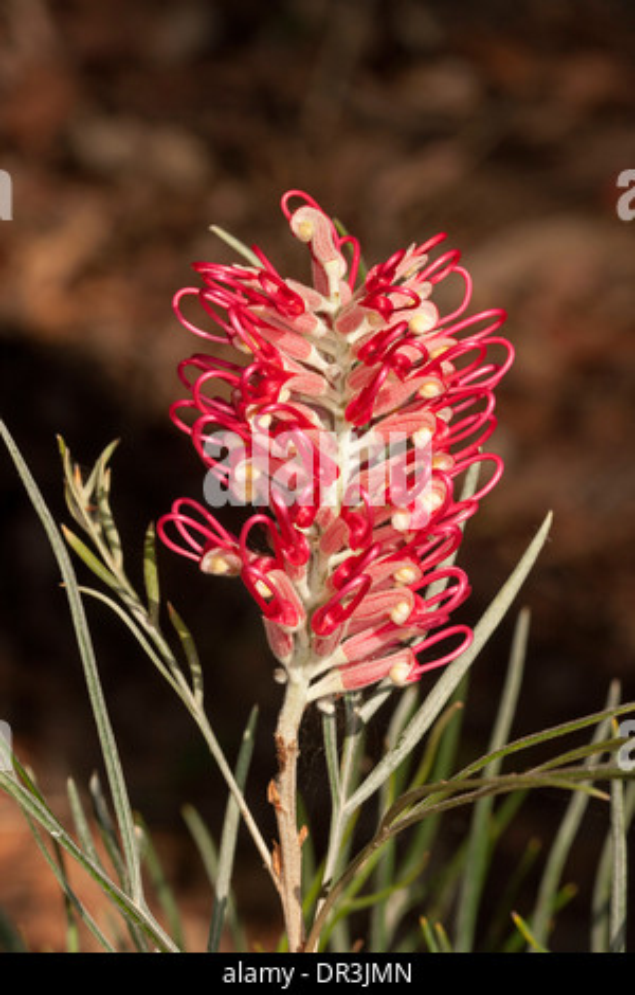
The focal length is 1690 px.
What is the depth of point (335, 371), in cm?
28.3
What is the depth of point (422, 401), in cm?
28.1
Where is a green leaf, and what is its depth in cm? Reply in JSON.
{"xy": [485, 805], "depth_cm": 35.3}
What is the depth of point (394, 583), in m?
0.28
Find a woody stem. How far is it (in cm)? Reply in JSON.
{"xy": [288, 811], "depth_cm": 28.0}
